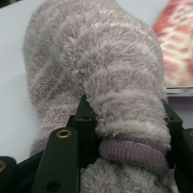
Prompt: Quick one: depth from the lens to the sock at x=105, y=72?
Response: The z-distance from the camera to the sock at x=105, y=72 is 79 mm.

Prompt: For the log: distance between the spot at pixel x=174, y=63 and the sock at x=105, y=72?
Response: Measured point to point, the spot at pixel x=174, y=63 and the sock at x=105, y=72 are 124 mm apart.

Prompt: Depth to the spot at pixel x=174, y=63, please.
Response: From the viewpoint of this photo, the spot at pixel x=174, y=63 is 175 mm away.

